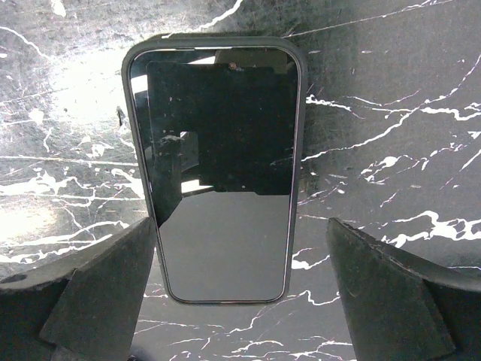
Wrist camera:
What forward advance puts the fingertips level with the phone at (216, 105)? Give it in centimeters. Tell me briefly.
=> 2.3 centimetres ahead.
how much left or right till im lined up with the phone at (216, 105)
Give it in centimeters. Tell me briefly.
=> For the phone at (216, 105): 1.0 centimetres to the left.
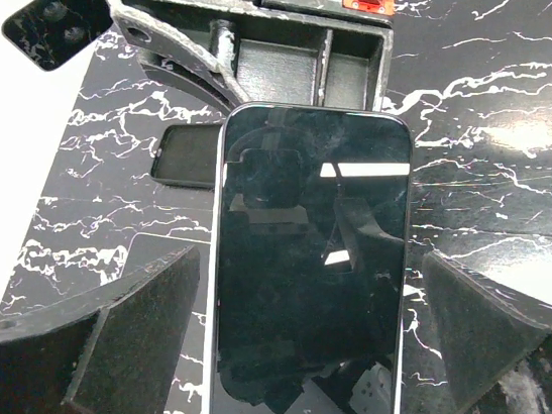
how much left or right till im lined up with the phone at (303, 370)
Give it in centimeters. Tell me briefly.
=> For the phone at (303, 370): 0.2 centimetres to the left.
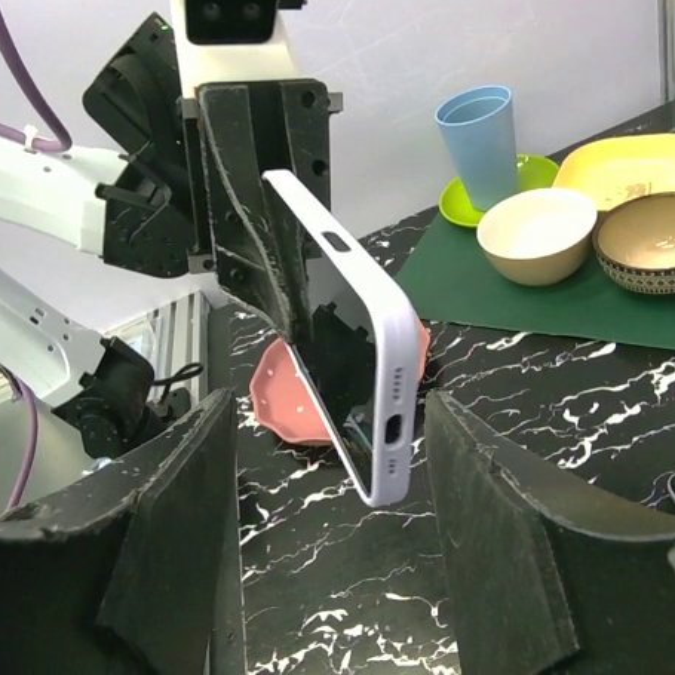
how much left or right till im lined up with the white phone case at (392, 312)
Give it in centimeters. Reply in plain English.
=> For the white phone case at (392, 312): 1.6 centimetres to the right.
